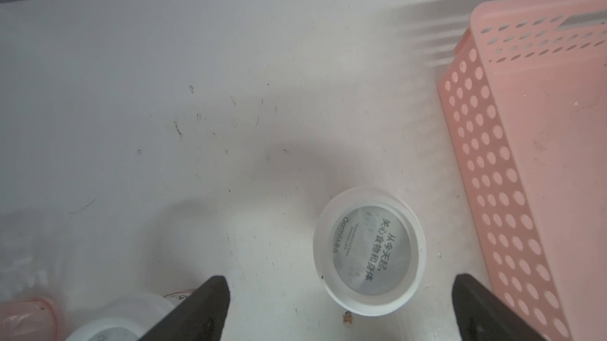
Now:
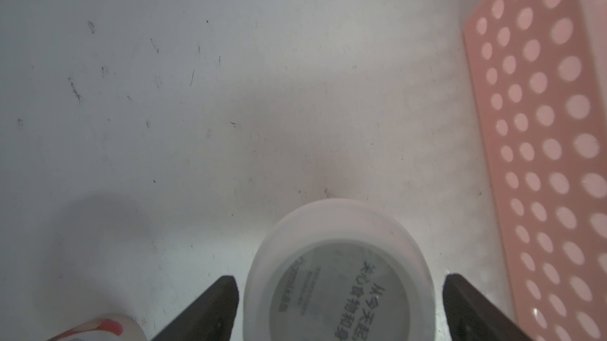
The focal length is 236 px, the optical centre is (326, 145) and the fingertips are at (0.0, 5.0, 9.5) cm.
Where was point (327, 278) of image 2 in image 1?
[362, 230]
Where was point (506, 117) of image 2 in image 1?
[467, 141]
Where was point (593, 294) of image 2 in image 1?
[523, 244]
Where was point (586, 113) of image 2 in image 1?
[501, 135]
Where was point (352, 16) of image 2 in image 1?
[363, 79]
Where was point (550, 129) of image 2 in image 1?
[488, 146]
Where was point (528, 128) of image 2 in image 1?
[479, 147]
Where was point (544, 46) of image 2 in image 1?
[479, 99]
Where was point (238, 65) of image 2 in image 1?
[288, 112]
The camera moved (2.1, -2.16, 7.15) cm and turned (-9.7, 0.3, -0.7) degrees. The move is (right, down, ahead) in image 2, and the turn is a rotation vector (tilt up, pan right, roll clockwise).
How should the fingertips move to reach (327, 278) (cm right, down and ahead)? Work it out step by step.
Same point in image 1: (362, 230)
Lens distortion: small
With the camera's turn undone = (362, 230) rotated by (9.7, -0.3, 0.7) degrees = (358, 187)
Shift in y = 187 − 278 = -91 px
Pixels from centre = 187 − 145 = 42 px
Depth = (focal length × move down − pixels from centre × move ahead) / shift = (236 × (-2.16) − 42 × 7.15) / (-91) = (-509.76 − 300.3) / (-91) = -810.06 / (-91) = 8.9 cm
Right of the camera ≈ 0.0 cm
Down from the camera ≈ 4.7 cm
From the fingertips = (right, down, depth) − fingertips = (0.0, 4.7, 8.9) − (0.0, 5.0, 9.5) = (0.0, -0.3, -0.6) cm
Between the fingers? yes
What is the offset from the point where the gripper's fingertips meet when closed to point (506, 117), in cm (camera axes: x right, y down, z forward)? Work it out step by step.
Same point in image 1: (467, 141)
Lens distortion: small
With the camera's turn undone = (467, 141) rotated by (9.7, -0.3, 0.7) degrees = (468, 102)
Shift in x = 468 − 506 = -38 px
Pixels from centre = 468 − 326 = 142 px
Depth = (focal length × move right − pixels from centre × move ahead) / shift = (236 × 2.1 − 142 × 7.15) / (-38) = (495.6 − 1015.3) / (-38) = -519.7 / (-38) = 13.7 cm
Right of the camera = (x − centre x) × depth / focal length = (506 − 326) × 13.7 / 236 = 10.4 cm
Down from the camera = (y − centre y) × depth / focal length = (117 − 145) × 13.7 / 236 = -1.6 cm
From the fingertips = (right, down, depth) − fingertips = (10.4, -1.6, 13.7) − (0.0, 5.0, 9.5) = (10.4, -6.6, 4.2) cm
Between the fingers? no
